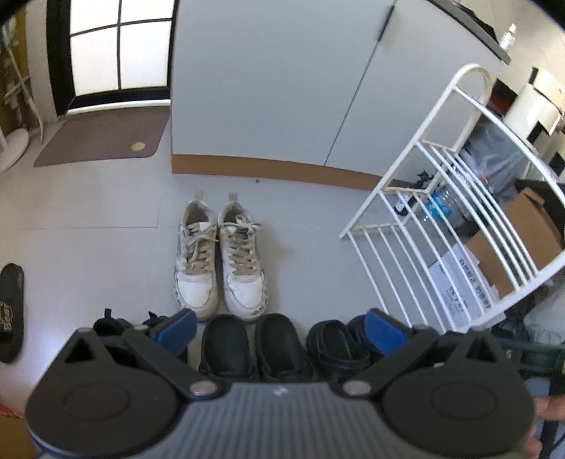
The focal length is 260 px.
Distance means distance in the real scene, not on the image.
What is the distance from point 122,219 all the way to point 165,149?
35.2 centimetres

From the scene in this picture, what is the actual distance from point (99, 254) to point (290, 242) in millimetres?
527

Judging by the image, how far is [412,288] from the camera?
0.739 metres

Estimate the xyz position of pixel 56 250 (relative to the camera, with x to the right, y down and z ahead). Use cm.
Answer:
(-62.0, 0.9, 52.1)

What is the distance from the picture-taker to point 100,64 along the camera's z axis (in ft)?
2.393

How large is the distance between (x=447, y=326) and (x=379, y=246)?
355 mm

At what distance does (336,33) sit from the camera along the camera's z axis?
0.456 meters

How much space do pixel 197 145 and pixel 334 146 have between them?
0.420m

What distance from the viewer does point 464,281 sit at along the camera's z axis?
642 mm

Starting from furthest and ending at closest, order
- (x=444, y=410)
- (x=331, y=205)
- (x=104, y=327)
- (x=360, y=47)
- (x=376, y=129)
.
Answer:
(x=331, y=205)
(x=376, y=129)
(x=360, y=47)
(x=104, y=327)
(x=444, y=410)

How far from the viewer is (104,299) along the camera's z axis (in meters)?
0.501

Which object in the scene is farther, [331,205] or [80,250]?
[331,205]

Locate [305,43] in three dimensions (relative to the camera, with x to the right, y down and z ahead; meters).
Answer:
(0.059, -0.487, 0.479)

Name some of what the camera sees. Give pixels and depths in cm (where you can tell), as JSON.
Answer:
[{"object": "flat black slide sandal", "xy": [11, 313]}, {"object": "plastic water bottle", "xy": [441, 208]}, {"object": "floor", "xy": [88, 230], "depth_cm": 58.7}]

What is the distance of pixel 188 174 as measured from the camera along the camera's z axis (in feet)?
2.596

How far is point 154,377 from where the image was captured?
0.058 metres

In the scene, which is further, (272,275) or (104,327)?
(272,275)

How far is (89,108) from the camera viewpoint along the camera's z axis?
87.4 centimetres
